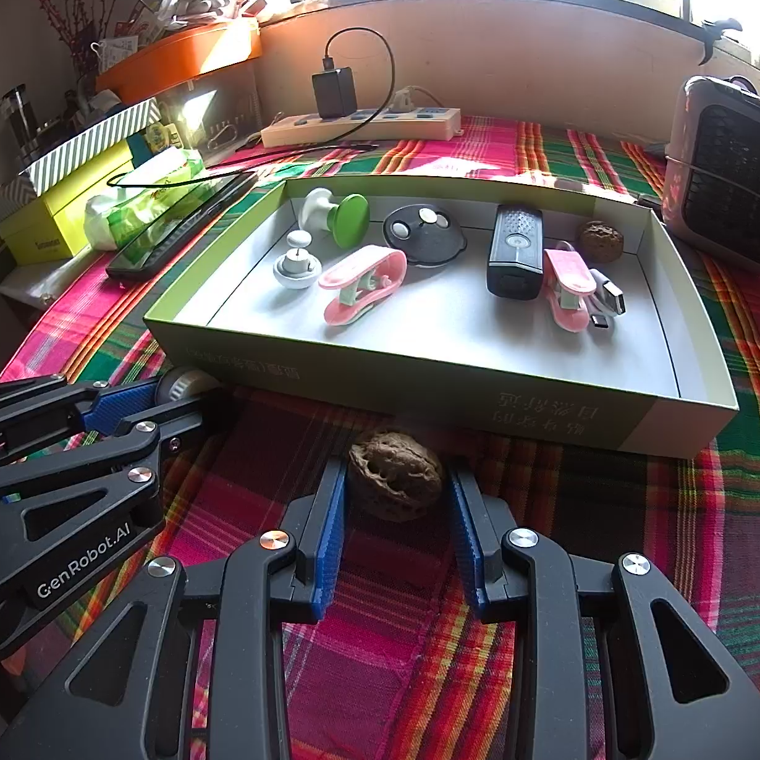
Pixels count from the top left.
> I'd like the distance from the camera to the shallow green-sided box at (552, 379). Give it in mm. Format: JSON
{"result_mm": 105}
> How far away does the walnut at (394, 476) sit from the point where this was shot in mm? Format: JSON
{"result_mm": 106}
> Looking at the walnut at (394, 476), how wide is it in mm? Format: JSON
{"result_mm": 30}
